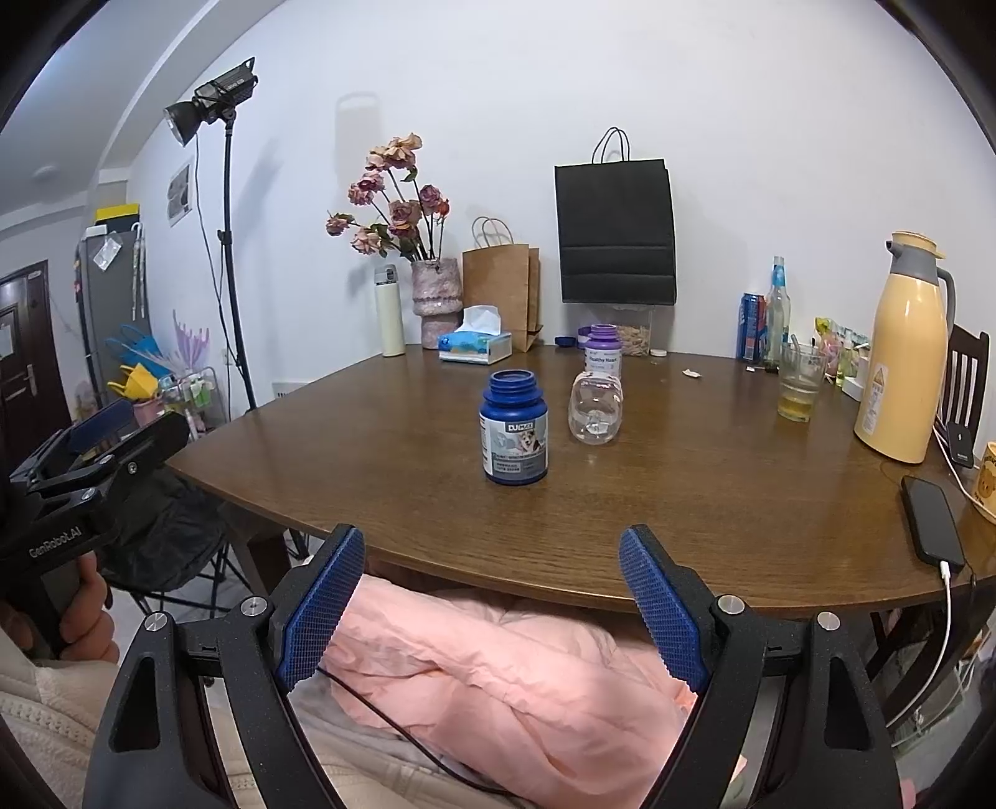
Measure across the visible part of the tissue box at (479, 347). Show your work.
Physical size ≈ 16.1 cm
Endpoints: (438, 347), (511, 348)
Apparent size = sqrt((511 - 438)^2 + (348 - 347)^2) = 73 px
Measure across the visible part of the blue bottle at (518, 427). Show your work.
Physical size ≈ 6.0 cm
Endpoints: (480, 427), (546, 427)
Apparent size = 546 - 480 = 66 px
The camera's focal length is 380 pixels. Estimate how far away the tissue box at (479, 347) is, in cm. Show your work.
Distance from the camera = focal length * physical size / apparent size = 380 * 16.1 / 73 = 83.8 cm
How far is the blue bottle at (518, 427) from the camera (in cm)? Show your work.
Distance from the camera = focal length * physical size / apparent size = 380 * 6.0 / 66 = 34.5 cm
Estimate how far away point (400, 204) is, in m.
0.769
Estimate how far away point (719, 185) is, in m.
0.661
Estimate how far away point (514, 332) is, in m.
0.897
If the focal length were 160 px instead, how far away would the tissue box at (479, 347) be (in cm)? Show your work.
Distance from the camera = focal length * physical size / apparent size = 160 * 16.1 / 73 = 35.3 cm
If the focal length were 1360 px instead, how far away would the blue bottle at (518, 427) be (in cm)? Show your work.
Distance from the camera = focal length * physical size / apparent size = 1360 * 6.0 / 66 = 123.6 cm
